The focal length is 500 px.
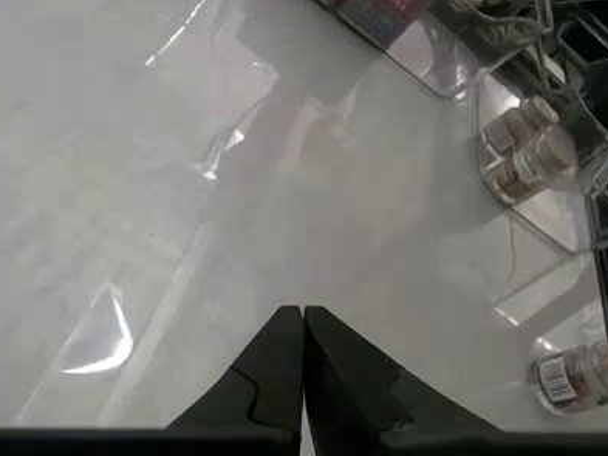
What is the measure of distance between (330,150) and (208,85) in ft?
0.330

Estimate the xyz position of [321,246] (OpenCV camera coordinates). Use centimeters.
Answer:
(1.0, 1.2, 32.2)

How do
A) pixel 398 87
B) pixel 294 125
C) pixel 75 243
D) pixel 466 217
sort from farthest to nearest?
pixel 398 87, pixel 466 217, pixel 294 125, pixel 75 243

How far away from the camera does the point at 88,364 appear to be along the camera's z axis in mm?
207

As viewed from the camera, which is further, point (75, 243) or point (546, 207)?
point (546, 207)

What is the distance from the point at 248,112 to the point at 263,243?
10.2cm

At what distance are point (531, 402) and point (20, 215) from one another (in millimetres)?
352

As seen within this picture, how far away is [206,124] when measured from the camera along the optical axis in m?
0.316

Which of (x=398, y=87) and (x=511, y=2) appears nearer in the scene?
(x=398, y=87)

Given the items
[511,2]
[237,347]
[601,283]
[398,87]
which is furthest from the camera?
[511,2]

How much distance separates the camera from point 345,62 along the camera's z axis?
448mm

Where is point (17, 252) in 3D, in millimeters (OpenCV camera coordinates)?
(-128, 11, 212)

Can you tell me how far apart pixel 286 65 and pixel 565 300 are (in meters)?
0.320

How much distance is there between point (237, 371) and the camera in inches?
2.82

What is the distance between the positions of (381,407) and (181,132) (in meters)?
0.265

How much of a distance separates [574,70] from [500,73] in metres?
0.091

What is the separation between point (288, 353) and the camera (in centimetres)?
7.9

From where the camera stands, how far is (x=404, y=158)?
1.400 ft

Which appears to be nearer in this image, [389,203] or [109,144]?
[109,144]

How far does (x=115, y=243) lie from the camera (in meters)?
0.241

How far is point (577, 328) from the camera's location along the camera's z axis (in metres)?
0.453

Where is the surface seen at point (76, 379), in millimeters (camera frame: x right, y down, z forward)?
(-96, 64, 201)

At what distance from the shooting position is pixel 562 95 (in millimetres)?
663
